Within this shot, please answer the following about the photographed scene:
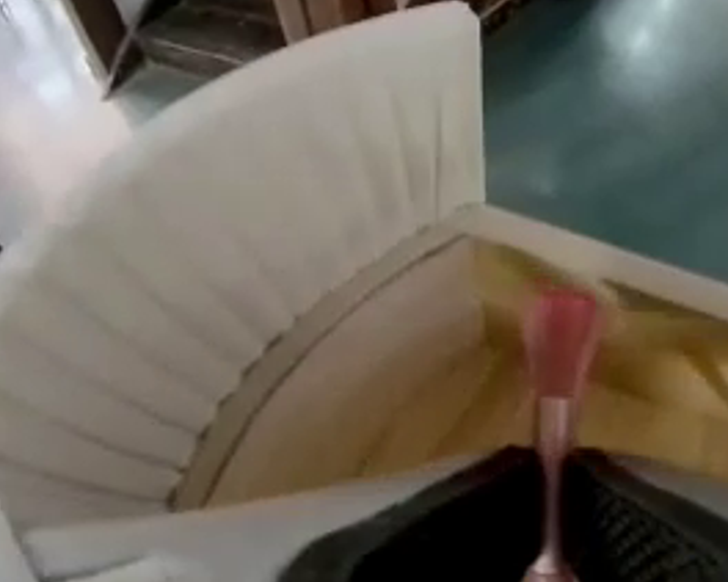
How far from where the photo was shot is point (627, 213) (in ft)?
2.995

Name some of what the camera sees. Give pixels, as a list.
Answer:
- makeup stick (555, 359)

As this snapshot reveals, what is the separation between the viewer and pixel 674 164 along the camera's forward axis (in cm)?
93.6

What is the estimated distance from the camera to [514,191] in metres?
1.027

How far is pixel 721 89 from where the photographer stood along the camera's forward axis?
1022 mm

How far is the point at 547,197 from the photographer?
992 mm

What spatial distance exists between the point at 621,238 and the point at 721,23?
151.8 centimetres

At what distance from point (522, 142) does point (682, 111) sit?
0.606 meters

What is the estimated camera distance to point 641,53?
1.179 m

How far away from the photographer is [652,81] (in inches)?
43.32

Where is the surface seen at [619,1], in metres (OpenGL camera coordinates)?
(1.042, 1.347, -1.376)

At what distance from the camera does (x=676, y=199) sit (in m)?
0.887

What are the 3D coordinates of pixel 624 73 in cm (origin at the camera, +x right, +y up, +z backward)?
(86.2, 78.7, -114.5)
